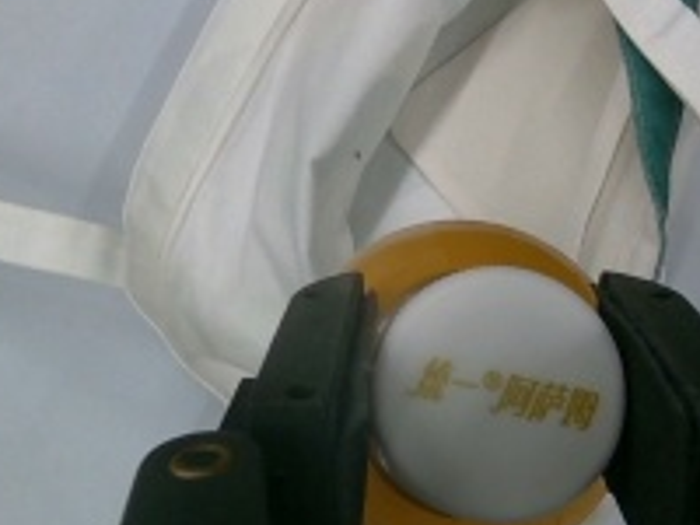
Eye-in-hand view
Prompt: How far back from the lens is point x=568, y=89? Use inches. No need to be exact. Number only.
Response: 15

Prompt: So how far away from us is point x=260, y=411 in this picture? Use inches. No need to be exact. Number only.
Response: 3

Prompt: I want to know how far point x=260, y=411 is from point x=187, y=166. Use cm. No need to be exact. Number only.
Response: 29

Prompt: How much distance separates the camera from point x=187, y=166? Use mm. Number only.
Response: 355

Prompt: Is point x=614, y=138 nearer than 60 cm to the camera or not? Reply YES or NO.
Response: YES

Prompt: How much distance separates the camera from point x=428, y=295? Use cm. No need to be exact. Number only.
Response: 9

